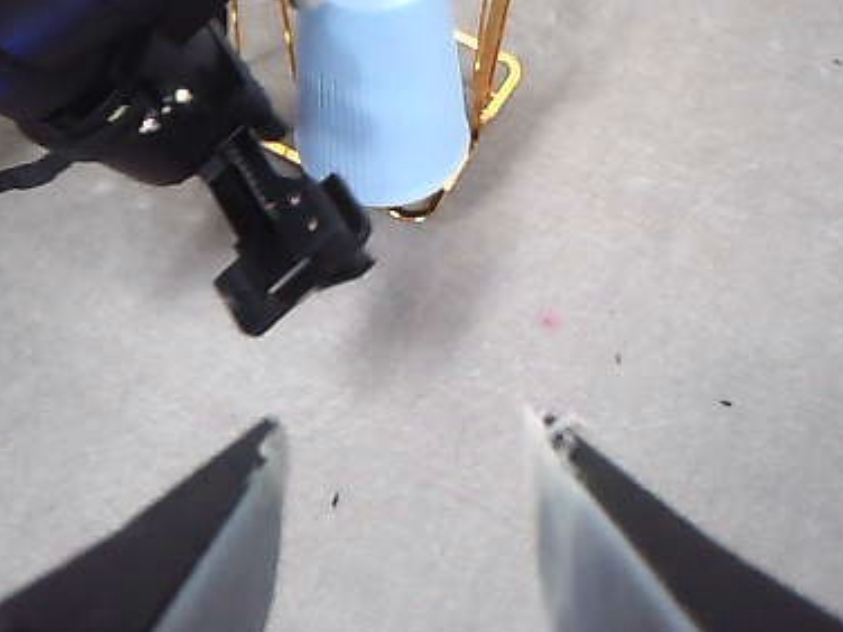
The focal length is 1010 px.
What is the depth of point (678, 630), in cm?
8.3
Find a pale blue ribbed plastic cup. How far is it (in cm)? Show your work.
Location: (380, 77)
Edge pixels: (299, 58), (456, 58)
Size in the image = 456 - 299 = 157 px
Actual size ≈ 6.4 cm
Depth = focal length · actual size / size in the image = 1010 · 6.4 / 157 = 41.2 cm
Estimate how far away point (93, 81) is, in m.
0.279
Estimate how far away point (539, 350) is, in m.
0.469
